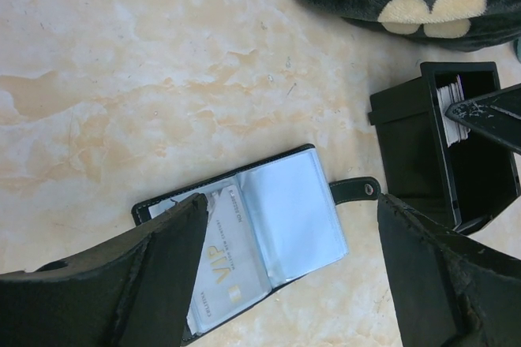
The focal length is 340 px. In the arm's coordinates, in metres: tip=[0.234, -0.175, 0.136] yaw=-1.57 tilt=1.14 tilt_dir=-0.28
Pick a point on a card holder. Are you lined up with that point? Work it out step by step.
Card holder: at (298, 221)
Going straight down, the gripper lands at: (204, 210)
Offset right in the image ≈ 0.073 m
Offset up in the image ≈ -0.007 m
Image right, in the arm's axes = (cos(yaw), sin(yaw)) = (cos(-1.57), sin(-1.57)) = (0.001, -1.000)
Image up, in the arm's axes = (-sin(yaw), cos(yaw)) = (1.000, 0.001)
Move = offset right × image right + offset up × image up = 0.073 × (0.001, -1.000) + (-0.007) × (1.000, 0.001) = (-0.007, -0.073) m
Goal = tip + move = (0.234, -0.175) + (-0.007, -0.073) = (0.227, -0.248) m
Length of the move = √((-0.007)² + (-0.073)²) = 0.073 m
Lined up (within 0.02 m)? 0.073 ≥ 0.02, so no
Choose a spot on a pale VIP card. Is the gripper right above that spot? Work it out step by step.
Pale VIP card: at (223, 256)
Going straight down, the gripper lands at: (204, 210)
Offset right in the image ≈ 0.012 m
Offset up in the image ≈ -0.033 m
Image right, in the arm's axes = (cos(yaw), sin(yaw)) = (cos(-1.57), sin(-1.57)) = (0.001, -1.000)
Image up, in the arm's axes = (-sin(yaw), cos(yaw)) = (1.000, 0.001)
Move = offset right × image right + offset up × image up = 0.012 × (0.001, -1.000) + (-0.033) × (1.000, 0.001) = (-0.033, -0.012) m
Goal = tip + move = (0.234, -0.175) + (-0.033, -0.012) = (0.201, -0.187) m
Length of the move = √((-0.033)² + (-0.012)²) = 0.035 m
Lined up (within 0.02 m)? 0.035 ≥ 0.02, so no
